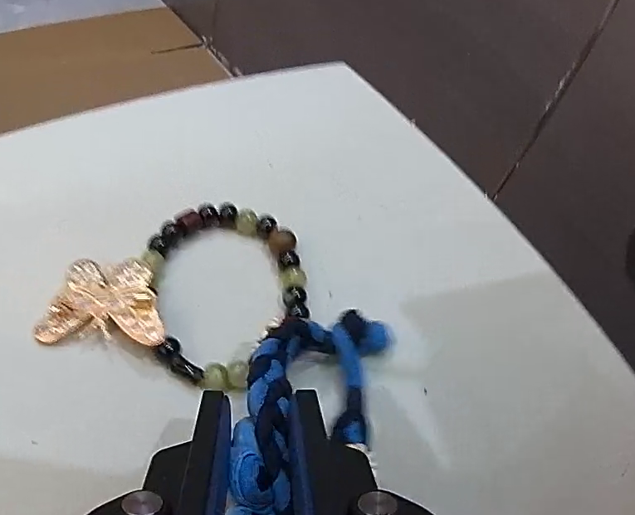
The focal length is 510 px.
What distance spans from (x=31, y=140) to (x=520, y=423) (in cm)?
21.9

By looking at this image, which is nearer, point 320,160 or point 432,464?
point 432,464

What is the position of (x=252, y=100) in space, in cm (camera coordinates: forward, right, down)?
(23.6, -3.0, -7.5)

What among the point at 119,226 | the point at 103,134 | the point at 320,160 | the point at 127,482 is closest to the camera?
the point at 127,482

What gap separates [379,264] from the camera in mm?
192

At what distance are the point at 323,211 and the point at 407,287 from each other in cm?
4.5

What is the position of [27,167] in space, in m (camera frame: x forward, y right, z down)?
(0.174, -0.112, -0.037)

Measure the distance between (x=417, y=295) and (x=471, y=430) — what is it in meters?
0.05

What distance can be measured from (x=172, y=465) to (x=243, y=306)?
84 millimetres

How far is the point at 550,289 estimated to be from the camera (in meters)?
0.21

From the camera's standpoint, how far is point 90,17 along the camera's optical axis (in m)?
1.08

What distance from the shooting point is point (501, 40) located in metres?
0.55

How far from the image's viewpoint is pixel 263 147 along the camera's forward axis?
21.6 cm

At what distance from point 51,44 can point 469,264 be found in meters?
1.12

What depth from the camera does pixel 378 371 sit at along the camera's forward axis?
0.16m

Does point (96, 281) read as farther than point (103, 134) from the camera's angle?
No

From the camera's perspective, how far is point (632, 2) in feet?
1.32

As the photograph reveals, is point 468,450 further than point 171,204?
No

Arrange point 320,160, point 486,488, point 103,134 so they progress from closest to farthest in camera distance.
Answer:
point 486,488 < point 103,134 < point 320,160

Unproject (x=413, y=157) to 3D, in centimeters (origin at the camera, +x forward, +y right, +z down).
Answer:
(24.0, 4.7, -4.8)

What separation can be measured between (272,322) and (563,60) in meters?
0.50

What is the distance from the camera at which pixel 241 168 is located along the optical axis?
0.20m

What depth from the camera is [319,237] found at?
0.19 m
